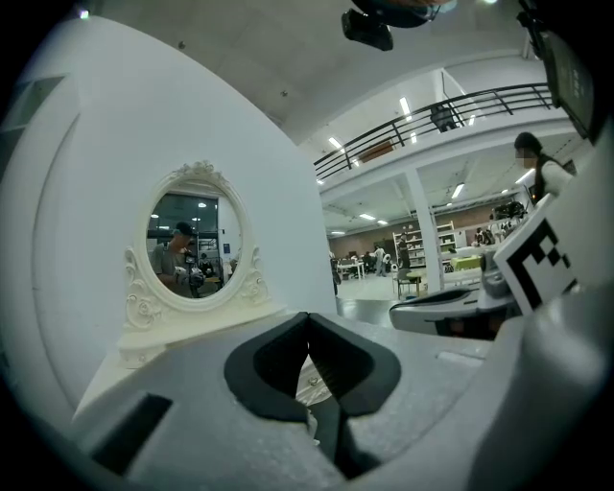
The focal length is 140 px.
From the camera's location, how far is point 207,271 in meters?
0.60

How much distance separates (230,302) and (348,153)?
3916 mm

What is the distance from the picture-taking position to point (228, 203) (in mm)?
714

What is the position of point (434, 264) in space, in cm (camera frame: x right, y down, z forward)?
(215.4, 37.3, 198.1)

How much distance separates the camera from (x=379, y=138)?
2714 millimetres

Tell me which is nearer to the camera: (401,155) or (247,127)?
(247,127)

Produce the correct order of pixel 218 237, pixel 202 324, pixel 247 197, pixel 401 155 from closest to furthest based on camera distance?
1. pixel 202 324
2. pixel 218 237
3. pixel 247 197
4. pixel 401 155

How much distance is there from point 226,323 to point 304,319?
2.319 feet

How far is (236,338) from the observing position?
6.6 cm

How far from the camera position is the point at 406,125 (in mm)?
2264

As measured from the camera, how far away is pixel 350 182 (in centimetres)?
315.2

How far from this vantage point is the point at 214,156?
2.158 ft

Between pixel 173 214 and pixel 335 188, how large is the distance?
133.85 inches

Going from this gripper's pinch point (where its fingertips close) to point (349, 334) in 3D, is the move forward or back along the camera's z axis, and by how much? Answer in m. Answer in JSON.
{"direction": "back", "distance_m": 0.039}

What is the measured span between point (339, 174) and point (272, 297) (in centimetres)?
330.6

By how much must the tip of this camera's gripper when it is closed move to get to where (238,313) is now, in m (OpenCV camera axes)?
(-0.352, 0.304, 0.538)

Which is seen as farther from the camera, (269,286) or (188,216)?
(269,286)

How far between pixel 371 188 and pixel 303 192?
8.371ft

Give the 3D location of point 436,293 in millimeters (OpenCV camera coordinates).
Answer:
(160, 64, 137)

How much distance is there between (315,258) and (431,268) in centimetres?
224.4

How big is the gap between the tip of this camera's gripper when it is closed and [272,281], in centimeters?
79.0

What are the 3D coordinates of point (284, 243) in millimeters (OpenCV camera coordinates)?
(-151, 6, 969)

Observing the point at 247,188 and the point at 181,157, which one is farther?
the point at 247,188

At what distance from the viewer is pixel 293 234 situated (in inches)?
41.11

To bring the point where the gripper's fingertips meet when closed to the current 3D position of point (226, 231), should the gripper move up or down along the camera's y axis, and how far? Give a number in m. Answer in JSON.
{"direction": "up", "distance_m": 0.109}

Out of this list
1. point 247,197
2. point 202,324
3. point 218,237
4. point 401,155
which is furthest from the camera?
point 401,155

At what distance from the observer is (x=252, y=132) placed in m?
0.90
